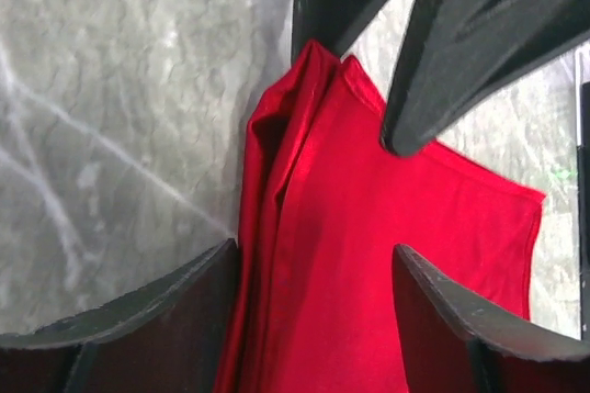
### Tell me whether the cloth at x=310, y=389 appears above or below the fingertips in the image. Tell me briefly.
The cloth at x=310, y=389 appears below the fingertips in the image.

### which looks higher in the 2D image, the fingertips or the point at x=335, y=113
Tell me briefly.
The point at x=335, y=113 is higher in the 2D image.

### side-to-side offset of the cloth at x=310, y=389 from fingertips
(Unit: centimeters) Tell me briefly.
Roughly 0.1 cm left for the cloth.

